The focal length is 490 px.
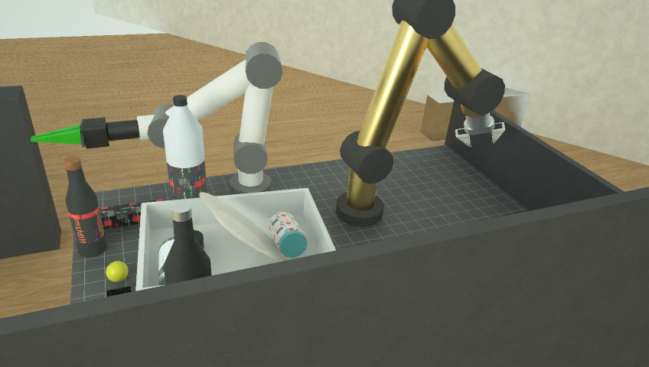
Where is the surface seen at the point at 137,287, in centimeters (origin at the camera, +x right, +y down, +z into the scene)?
(-34.9, 19.4, 92.3)

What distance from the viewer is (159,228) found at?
3.903 feet

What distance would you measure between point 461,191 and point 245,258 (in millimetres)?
673

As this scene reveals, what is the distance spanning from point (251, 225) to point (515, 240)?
2.302ft

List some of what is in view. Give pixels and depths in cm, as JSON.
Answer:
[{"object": "bottle", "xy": [184, 152], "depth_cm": 112.3}, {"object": "jar", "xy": [287, 235], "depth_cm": 106.3}, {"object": "bolt", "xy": [122, 290], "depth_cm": 99.3}]

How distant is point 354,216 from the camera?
123.7 cm

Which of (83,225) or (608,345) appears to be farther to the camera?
(83,225)

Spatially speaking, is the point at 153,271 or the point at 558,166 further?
the point at 558,166

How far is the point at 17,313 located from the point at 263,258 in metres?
1.301

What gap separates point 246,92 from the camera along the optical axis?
3.953ft

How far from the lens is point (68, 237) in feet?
7.407

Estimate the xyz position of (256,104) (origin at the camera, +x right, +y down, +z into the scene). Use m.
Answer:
(-0.164, -0.192, 1.198)

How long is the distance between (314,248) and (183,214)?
0.466 m

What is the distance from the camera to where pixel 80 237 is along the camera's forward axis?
1.063m

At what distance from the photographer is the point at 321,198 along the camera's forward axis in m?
1.355

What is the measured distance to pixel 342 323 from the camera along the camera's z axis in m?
0.564

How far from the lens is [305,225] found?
124.1 centimetres

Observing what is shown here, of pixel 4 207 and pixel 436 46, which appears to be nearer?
pixel 436 46
